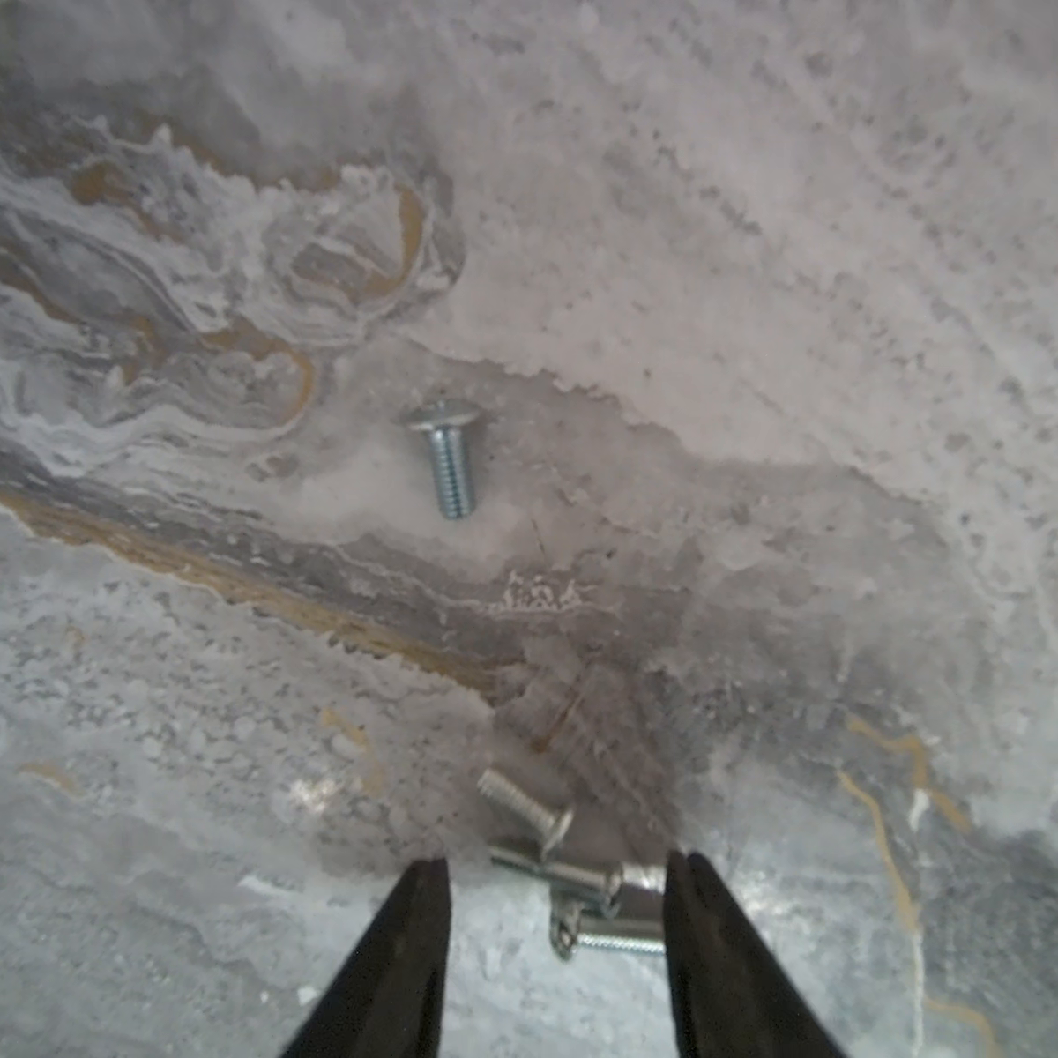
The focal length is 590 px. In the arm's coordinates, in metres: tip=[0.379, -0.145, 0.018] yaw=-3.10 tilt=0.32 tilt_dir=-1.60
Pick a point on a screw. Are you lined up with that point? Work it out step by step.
Screw: at (439, 420)
Where the gripper would land: (556, 854)
Gap right in the picture ≈ -0.016 m
Gap up in the picture ≈ 0.068 m
Picture right, in the arm's axes = (cos(yaw), sin(yaw)) = (cos(-3.10), sin(-3.10)) = (-0.999, -0.042)
Picture up, in the arm's axes = (-sin(yaw), cos(yaw)) = (0.042, -0.999)
Move = gap right × picture right + gap up × picture up = -0.016 × (-0.999, -0.042) + 0.068 × (0.042, -0.999) = (0.019, -0.067) m
Goal = tip + move = (0.379, -0.145) + (0.019, -0.067) = (0.398, -0.212) m
Length of the move = √(0.019² + (-0.067)²) = 0.070 m
Lined up (within 0.02 m)? 0.070 ≥ 0.02, so no
